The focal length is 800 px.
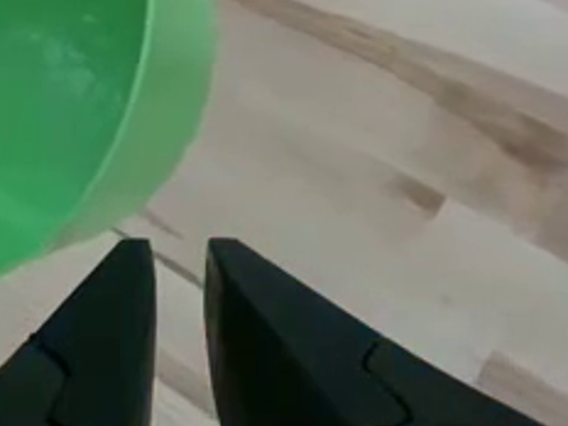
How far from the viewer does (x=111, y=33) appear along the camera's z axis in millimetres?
212

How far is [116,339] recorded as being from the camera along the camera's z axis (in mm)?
75

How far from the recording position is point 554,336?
1.108 ft

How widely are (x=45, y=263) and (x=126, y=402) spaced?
32.0 centimetres

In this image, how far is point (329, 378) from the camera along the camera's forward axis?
7.2 cm

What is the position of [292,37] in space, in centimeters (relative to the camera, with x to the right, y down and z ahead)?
(0.3, -7.8, 35.9)

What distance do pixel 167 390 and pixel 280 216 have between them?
91 mm

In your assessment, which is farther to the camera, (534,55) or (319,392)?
(534,55)

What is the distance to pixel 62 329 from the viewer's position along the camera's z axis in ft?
0.250

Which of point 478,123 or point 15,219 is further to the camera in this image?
point 478,123

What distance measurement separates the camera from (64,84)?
0.710ft

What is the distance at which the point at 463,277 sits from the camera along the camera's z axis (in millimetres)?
343

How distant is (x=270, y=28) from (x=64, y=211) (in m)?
0.178

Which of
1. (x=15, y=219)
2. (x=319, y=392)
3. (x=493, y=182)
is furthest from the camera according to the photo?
(x=493, y=182)

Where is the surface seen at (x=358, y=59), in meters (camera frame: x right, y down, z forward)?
(0.031, -0.066, 0.355)

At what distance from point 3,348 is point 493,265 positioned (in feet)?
0.718

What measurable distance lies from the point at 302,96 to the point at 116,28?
6.11 inches

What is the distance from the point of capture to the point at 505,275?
341mm

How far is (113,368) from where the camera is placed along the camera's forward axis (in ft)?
0.227

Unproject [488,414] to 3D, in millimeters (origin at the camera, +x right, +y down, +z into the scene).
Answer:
(16, 16, 69)

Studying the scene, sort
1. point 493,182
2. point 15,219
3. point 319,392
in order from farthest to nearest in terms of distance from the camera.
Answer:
point 493,182, point 15,219, point 319,392
